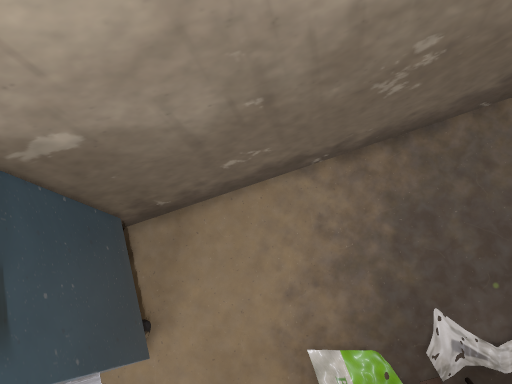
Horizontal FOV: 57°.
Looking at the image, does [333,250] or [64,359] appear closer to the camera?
[64,359]

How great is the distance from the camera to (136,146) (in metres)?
1.110

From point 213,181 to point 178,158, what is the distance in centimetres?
26.7

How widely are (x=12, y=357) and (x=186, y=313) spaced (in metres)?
0.746

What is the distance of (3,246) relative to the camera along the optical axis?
0.950 m

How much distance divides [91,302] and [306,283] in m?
0.670

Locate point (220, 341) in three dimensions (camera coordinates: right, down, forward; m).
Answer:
(-0.116, 0.489, 1.538)

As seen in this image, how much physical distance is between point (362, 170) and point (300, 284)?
1.425 ft

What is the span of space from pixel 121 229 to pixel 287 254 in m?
0.554

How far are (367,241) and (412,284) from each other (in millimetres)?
190

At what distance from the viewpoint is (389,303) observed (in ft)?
4.828

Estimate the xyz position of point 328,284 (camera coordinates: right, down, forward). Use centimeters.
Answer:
(23.4, 29.9, 151.9)

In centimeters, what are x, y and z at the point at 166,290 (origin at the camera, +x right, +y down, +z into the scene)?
(-30.7, 33.8, 161.1)

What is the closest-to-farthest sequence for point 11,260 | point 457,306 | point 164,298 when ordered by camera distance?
point 11,260
point 457,306
point 164,298

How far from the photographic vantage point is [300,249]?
61.48 inches

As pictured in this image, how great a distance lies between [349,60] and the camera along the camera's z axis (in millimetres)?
1011

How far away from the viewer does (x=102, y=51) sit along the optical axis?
75.5 cm

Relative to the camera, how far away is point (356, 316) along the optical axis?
148.0 centimetres

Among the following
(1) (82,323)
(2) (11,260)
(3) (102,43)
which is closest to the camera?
(3) (102,43)

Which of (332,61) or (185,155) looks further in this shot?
(185,155)

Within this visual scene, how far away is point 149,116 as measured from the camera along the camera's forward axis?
3.262 ft

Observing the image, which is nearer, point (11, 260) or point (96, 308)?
point (11, 260)

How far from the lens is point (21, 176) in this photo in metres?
1.087
